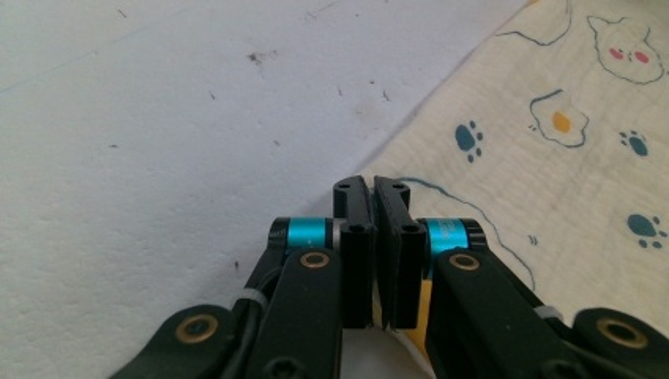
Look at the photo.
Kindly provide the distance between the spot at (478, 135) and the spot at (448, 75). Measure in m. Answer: 0.035 m
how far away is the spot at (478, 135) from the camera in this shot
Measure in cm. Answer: Depth: 15.2 cm.
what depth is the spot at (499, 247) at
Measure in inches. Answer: Depth: 5.0 in.
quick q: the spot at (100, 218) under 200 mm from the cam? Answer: Yes.
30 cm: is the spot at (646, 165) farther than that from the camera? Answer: No.
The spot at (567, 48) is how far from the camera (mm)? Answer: That's 198 mm.
